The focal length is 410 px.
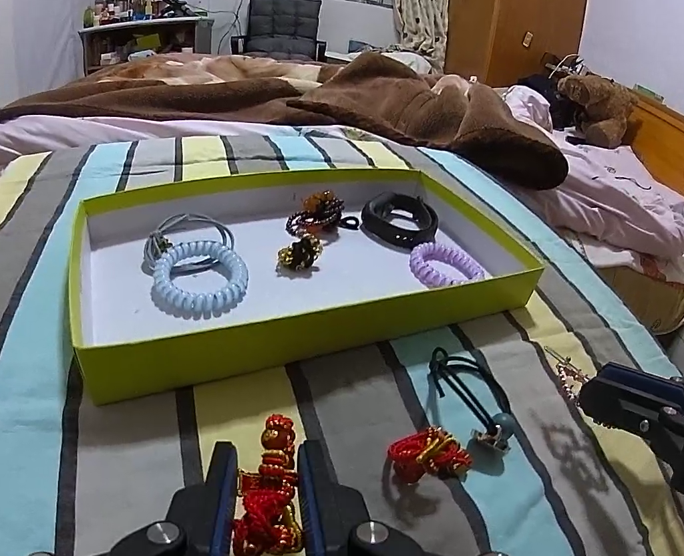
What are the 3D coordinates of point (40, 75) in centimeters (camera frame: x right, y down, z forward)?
(-139.2, -110.2, 145.8)

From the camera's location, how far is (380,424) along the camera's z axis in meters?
0.172

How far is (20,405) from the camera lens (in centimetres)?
13.3

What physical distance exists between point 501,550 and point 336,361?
0.116 m

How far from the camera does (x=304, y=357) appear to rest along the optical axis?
0.191 meters

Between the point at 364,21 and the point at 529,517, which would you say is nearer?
the point at 529,517

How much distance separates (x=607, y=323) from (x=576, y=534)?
198 mm

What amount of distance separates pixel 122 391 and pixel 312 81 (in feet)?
3.243

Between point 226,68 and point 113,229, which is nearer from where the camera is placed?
point 113,229

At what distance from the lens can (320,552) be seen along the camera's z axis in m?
0.064

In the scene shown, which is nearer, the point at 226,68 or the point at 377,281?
the point at 377,281

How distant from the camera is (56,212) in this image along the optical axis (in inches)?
10.79

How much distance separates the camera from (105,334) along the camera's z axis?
0.179m

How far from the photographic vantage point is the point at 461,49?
2.095 meters

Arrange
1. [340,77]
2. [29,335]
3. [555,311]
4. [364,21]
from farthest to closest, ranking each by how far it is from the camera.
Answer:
[364,21]
[340,77]
[555,311]
[29,335]

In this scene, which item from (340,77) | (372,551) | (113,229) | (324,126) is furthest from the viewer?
(340,77)

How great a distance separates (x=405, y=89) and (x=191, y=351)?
786 millimetres

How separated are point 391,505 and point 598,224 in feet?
2.750

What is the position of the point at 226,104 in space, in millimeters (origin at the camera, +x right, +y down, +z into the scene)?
(-217, -362, 765)

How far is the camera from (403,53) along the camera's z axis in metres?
2.292

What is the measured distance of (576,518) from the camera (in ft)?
0.473

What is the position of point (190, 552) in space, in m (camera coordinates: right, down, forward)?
(-0.027, 0.050, 0.059)

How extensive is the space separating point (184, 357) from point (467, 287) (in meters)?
0.150
